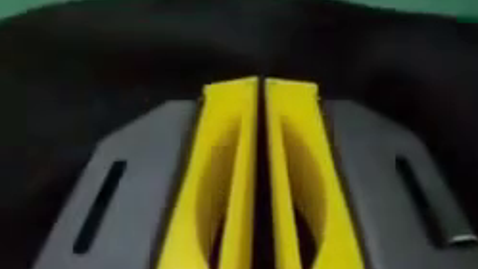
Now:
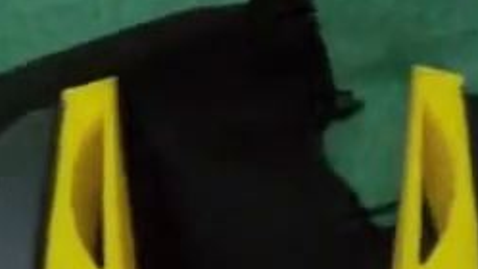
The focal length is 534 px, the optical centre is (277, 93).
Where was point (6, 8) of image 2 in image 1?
out of view
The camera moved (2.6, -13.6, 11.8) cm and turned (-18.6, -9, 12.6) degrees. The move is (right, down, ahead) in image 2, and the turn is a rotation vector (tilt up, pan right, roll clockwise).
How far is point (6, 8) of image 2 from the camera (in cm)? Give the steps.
Same point in image 1: out of view, so can't triangulate
Depth: about 21.2 cm
